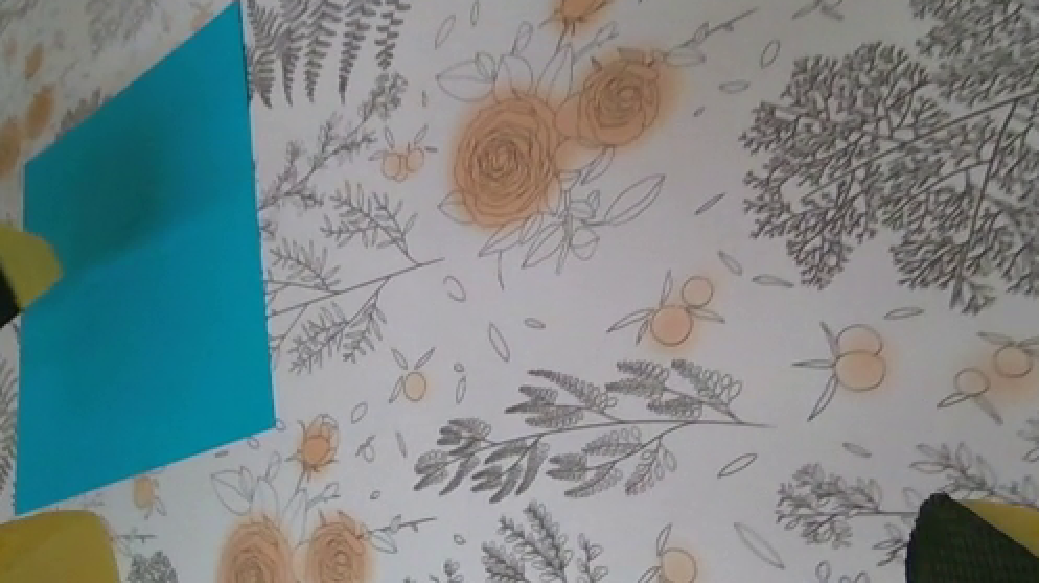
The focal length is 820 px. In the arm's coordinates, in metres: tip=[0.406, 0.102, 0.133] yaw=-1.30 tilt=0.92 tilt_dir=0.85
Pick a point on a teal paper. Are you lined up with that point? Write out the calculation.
Teal paper: pixel (147, 347)
Going straight down, the gripper lands at: (818, 500)
Offset right in the picture: about -0.274 m
Offset up in the picture: about 0.063 m
Picture right, in the arm's axes = (cos(yaw), sin(yaw)) = (cos(-1.30), sin(-1.30)) = (0.267, -0.964)
Picture up, in the arm's axes = (-sin(yaw), cos(yaw)) = (0.964, 0.267)
Move = offset right * picture right + offset up * picture up = -0.274 * (0.267, -0.964) + 0.063 * (0.964, 0.267) = (-0.012, 0.281) m
New position = tip + move = (0.406, 0.102) + (-0.012, 0.281) = (0.394, 0.383) m
Distance to move = sqrt((-0.012)^2 + 0.281^2) = 0.281 m
Lined up (within 0.02 m)? 0.281 >= 0.02, so no
